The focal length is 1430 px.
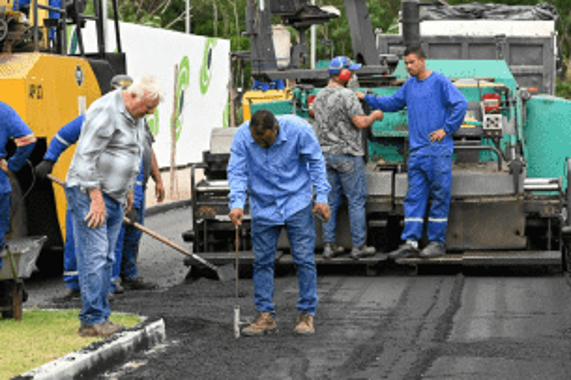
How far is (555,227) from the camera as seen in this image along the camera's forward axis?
13.6 m

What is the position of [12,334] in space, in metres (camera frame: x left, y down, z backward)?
(1.82, 0.96, -9.61)

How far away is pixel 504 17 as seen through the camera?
22.6m

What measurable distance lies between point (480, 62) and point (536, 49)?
659 centimetres

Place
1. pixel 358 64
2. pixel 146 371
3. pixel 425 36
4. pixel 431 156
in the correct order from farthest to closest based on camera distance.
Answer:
pixel 425 36 → pixel 358 64 → pixel 431 156 → pixel 146 371

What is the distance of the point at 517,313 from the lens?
10916 mm

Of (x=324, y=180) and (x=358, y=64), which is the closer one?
(x=324, y=180)

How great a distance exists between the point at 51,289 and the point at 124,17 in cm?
3752

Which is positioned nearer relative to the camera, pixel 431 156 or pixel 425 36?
pixel 431 156

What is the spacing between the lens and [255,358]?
898cm

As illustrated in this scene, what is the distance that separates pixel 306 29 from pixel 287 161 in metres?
5.65

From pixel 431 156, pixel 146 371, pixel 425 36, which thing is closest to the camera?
pixel 146 371

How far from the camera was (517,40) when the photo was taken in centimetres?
2130

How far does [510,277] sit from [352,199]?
1611 mm

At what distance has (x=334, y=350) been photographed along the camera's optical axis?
9.26 meters

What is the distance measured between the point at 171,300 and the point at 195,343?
2.18m

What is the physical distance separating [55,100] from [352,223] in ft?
9.69

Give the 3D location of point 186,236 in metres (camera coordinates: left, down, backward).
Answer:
(0.95, 0.45, -13.81)

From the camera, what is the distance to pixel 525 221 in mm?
13352

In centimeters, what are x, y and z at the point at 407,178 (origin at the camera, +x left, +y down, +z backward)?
(-114, -11, -1336)

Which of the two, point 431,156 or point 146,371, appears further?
point 431,156

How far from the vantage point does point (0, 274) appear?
33.5 feet

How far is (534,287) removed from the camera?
12504 millimetres
